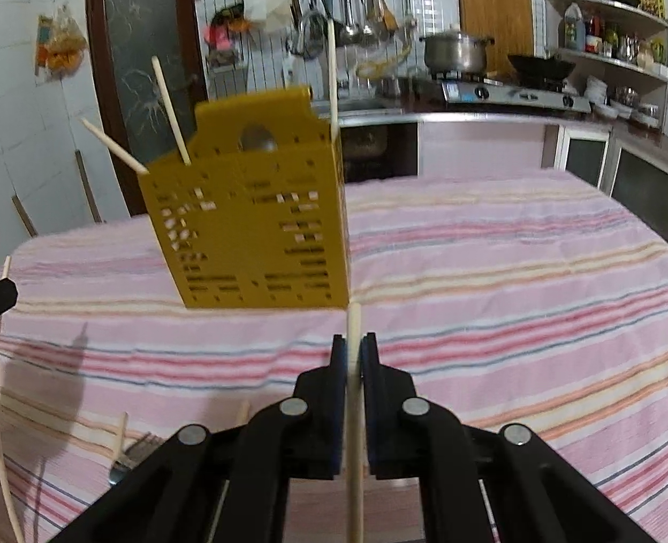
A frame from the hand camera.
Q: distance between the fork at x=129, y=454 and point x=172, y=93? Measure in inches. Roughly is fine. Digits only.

63

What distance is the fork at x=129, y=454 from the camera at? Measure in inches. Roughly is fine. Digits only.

6

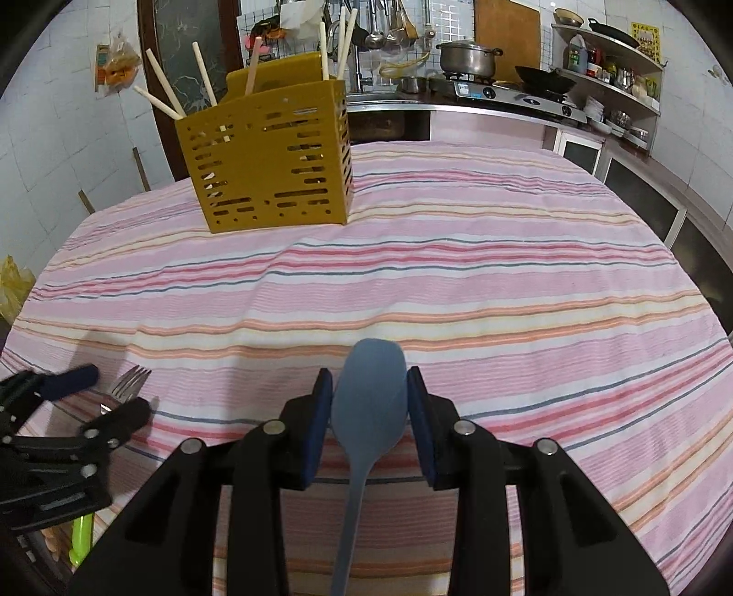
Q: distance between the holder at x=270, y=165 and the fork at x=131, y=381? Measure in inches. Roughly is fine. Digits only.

8

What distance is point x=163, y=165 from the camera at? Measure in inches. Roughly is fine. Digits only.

50

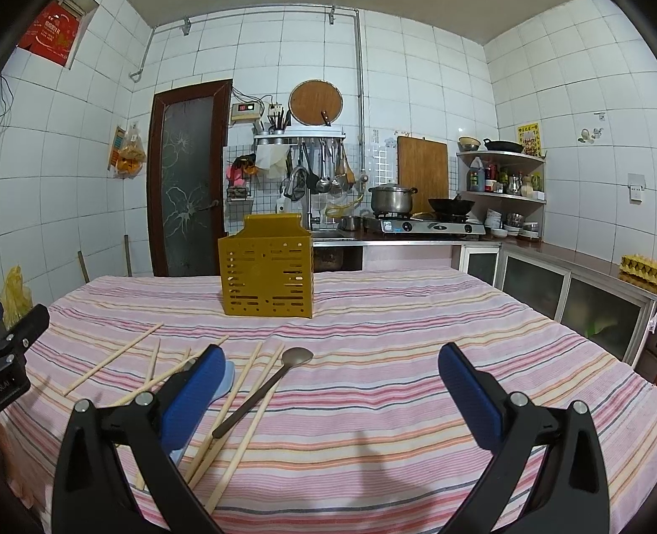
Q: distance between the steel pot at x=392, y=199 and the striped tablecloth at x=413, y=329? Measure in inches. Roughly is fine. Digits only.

44

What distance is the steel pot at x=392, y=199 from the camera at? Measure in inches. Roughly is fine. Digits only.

53

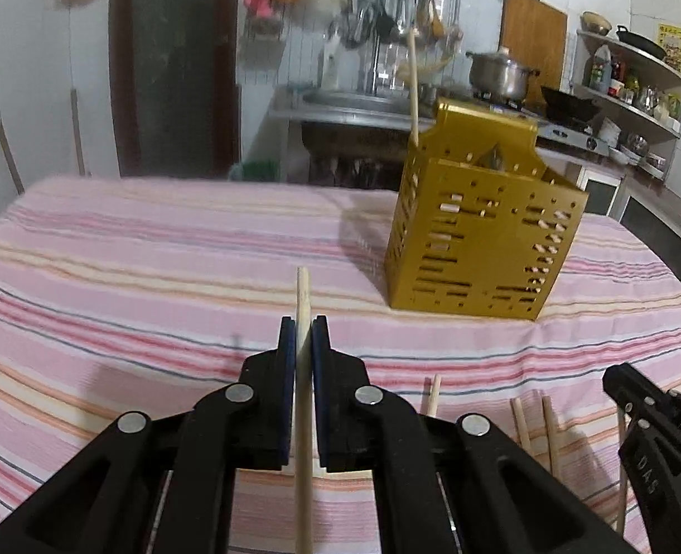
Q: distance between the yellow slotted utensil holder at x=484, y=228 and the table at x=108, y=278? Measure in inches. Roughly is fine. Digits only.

12

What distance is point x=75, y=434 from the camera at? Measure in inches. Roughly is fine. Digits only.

6

